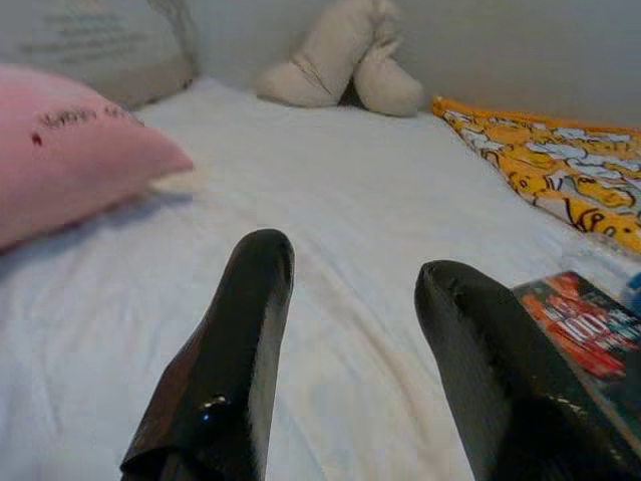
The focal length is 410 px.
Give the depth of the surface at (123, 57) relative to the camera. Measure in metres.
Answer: Roughly 0.838 metres.
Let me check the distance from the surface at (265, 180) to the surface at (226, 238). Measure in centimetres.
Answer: approx 19.0 centimetres
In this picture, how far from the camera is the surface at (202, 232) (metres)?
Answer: I'd say 0.459 metres.
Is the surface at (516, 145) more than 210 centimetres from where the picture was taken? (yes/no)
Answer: no
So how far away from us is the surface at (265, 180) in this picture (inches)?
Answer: Maybe 24.4 inches.
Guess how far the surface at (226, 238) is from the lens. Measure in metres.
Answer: It's about 0.455 metres away.
